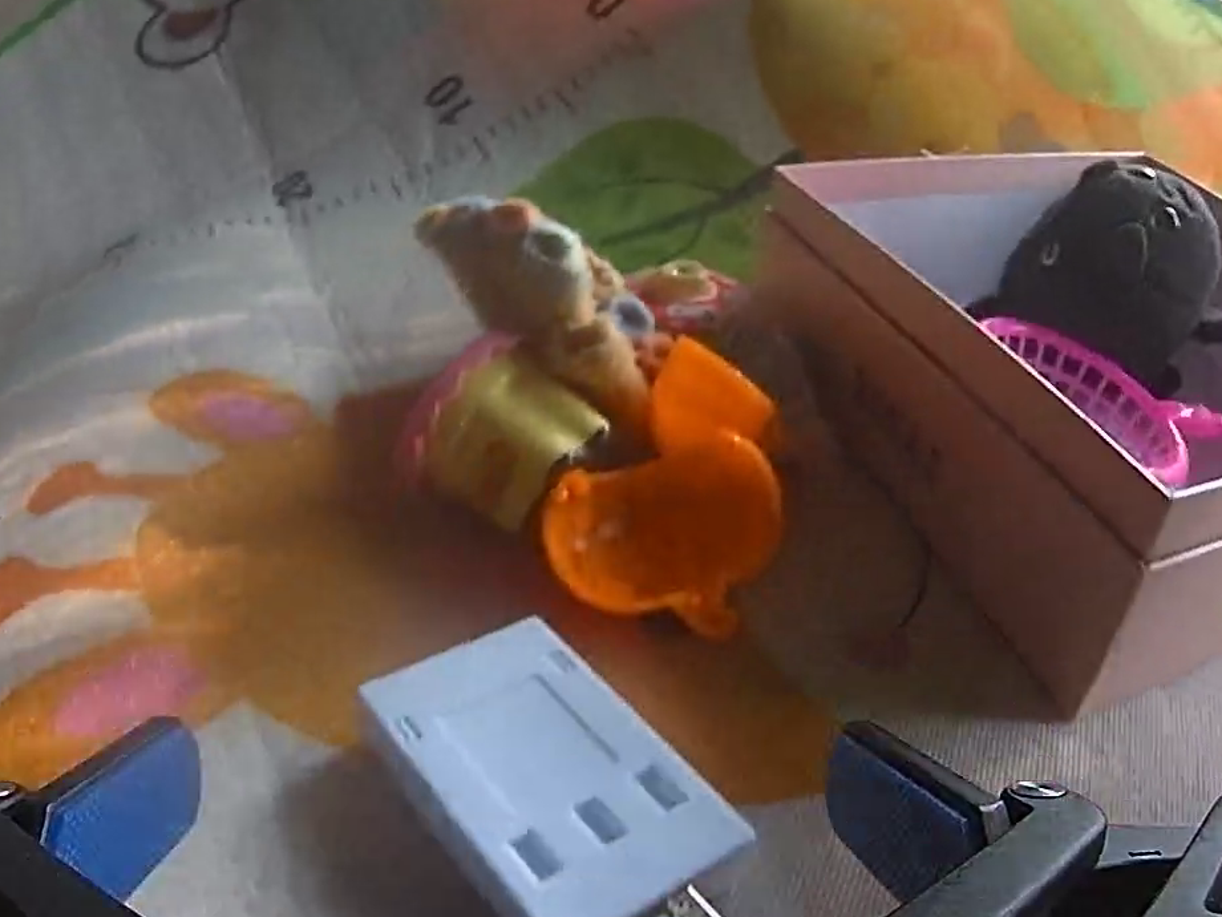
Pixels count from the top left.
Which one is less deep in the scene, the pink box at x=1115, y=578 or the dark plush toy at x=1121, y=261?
The pink box
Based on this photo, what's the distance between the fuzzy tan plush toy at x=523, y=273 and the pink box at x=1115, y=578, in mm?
About 163 millimetres
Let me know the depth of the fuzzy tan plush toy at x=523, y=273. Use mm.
About 252 millimetres
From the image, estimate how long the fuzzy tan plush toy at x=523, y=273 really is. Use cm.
About 7.2 centimetres
